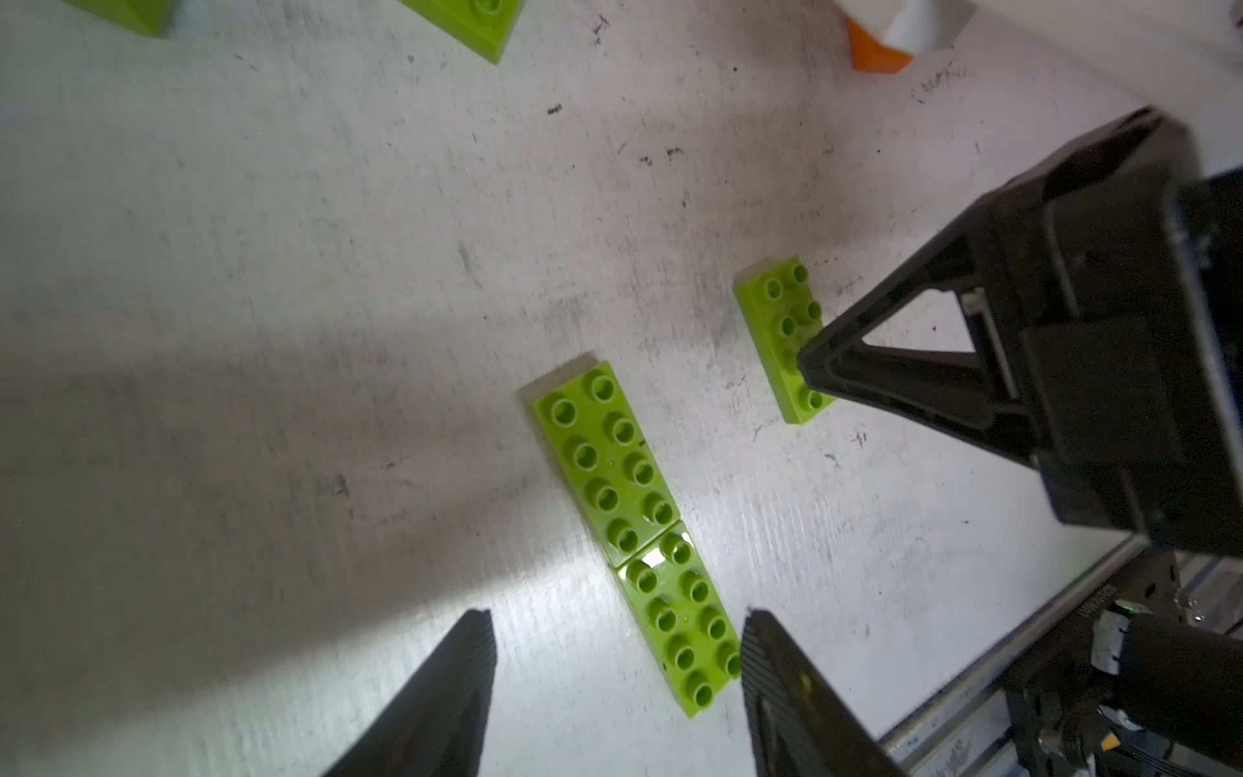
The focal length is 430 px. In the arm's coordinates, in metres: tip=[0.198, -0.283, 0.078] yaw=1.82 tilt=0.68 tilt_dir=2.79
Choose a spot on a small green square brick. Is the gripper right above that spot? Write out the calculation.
Small green square brick: at (667, 584)
Where the gripper would land: (543, 553)
Error right in the image ≈ 0.044 m
Error up in the image ≈ -0.012 m
Image right, in the arm's axes = (cos(yaw), sin(yaw)) = (cos(1.82), sin(1.82)) = (-0.247, 0.969)
Image up, in the arm's axes = (-sin(yaw), cos(yaw)) = (-0.969, -0.247)
Move = error right × image right + error up × image up = 0.044 × (-0.247, 0.969) + (-0.012) × (-0.969, -0.247) = (0.001, 0.046) m
Target = tip + move = (0.198, -0.283) + (0.001, 0.046) = (0.199, -0.237) m
Length of the move = √(0.001² + 0.046²) = 0.046 m
Lined up (within 0.02 m)? 0.046 ≥ 0.02, so no
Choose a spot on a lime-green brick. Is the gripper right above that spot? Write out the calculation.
Lime-green brick: at (481, 30)
Where the gripper would land: (543, 553)
Error right in the image ≈ -0.026 m
Error up in the image ≈ 0.164 m
Image right, in the arm's axes = (cos(yaw), sin(yaw)) = (cos(1.82), sin(1.82)) = (-0.247, 0.969)
Image up, in the arm's axes = (-sin(yaw), cos(yaw)) = (-0.969, -0.247)
Move = error right × image right + error up × image up = -0.026 × (-0.247, 0.969) + 0.164 × (-0.969, -0.247) = (-0.152, -0.066) m
Target = tip + move = (0.198, -0.283) + (-0.152, -0.066) = (0.046, -0.349) m
Length of the move = √((-0.152)² + (-0.066)²) = 0.166 m
Lined up (within 0.02 m)? 0.166 ≥ 0.02, so no
